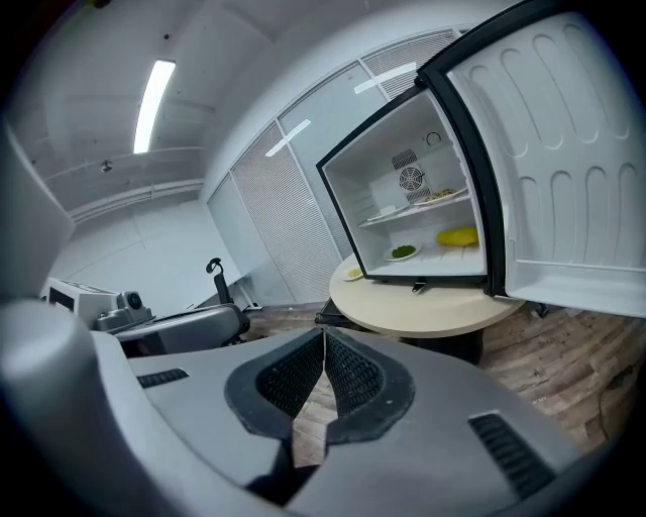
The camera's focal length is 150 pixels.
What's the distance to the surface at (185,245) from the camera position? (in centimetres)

The surface at (185,245) sits about 218.2 centimetres away.

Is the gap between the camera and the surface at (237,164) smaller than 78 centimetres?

No.

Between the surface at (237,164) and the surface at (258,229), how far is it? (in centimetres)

That's roughly 104.9 centimetres.

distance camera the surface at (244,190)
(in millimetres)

Somewhere near 1988 millimetres.

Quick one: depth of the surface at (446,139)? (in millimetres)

Approximately 310 millimetres.

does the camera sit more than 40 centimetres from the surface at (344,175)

Yes.

